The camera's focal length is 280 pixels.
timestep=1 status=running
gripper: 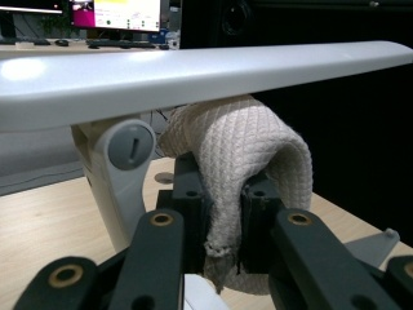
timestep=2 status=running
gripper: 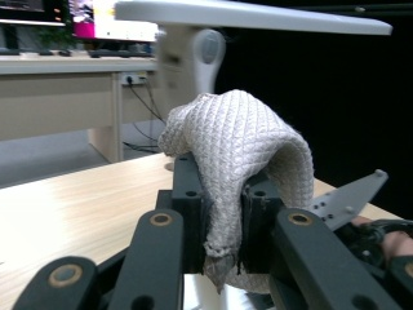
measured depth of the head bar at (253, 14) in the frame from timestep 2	5 inches
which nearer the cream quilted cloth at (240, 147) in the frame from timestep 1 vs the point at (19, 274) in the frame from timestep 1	the cream quilted cloth at (240, 147) in the frame from timestep 1
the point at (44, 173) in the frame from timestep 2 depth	71 inches
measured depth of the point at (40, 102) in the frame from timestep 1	2 inches
